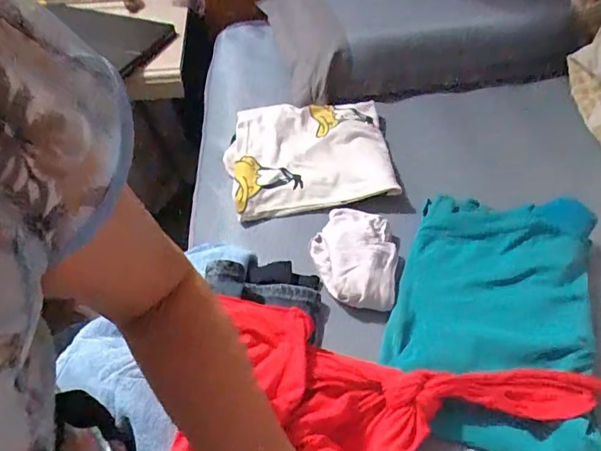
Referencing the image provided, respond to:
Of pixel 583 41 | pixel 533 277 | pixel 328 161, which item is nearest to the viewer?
pixel 533 277

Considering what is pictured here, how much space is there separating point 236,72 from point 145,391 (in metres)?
0.74

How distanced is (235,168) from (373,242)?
0.25 meters

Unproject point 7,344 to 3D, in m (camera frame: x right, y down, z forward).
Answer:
(-0.123, 0.049, 0.202)

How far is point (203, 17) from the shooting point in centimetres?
124.6

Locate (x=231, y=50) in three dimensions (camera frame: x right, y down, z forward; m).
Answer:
(-0.148, -0.378, 1.040)

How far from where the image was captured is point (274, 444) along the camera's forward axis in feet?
1.12

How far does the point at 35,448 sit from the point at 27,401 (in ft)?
0.09

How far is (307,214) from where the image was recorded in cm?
68.7

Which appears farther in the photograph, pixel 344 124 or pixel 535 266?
pixel 344 124

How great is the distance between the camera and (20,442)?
214mm

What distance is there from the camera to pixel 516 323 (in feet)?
1.76

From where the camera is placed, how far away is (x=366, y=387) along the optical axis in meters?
0.47

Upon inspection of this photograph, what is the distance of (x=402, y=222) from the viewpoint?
678 millimetres

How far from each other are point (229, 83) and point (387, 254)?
614 mm

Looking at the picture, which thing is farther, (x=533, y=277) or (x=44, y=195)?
(x=533, y=277)

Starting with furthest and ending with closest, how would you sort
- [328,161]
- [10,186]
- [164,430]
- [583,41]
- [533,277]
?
[583,41]
[328,161]
[533,277]
[164,430]
[10,186]

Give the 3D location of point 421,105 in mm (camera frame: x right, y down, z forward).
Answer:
(222, -219, 879)

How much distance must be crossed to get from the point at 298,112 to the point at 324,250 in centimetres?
28.4

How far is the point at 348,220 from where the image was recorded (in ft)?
2.15

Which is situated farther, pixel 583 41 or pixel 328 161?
pixel 583 41

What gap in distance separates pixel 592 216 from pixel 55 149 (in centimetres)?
59.2

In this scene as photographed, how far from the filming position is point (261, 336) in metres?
0.49
